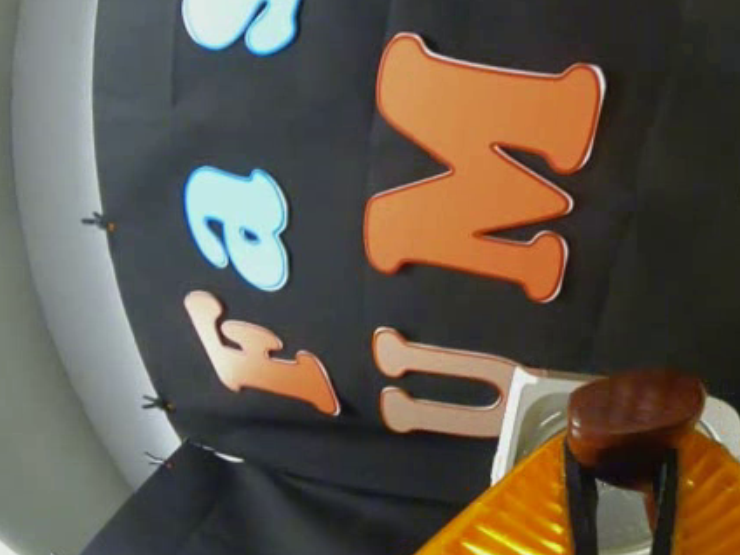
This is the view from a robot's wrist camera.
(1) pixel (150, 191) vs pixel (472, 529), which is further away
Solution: pixel (150, 191)
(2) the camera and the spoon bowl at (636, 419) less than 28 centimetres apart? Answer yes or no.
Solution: yes
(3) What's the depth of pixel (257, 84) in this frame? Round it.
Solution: approx. 80 centimetres
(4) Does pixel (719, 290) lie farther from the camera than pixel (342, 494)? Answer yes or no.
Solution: no
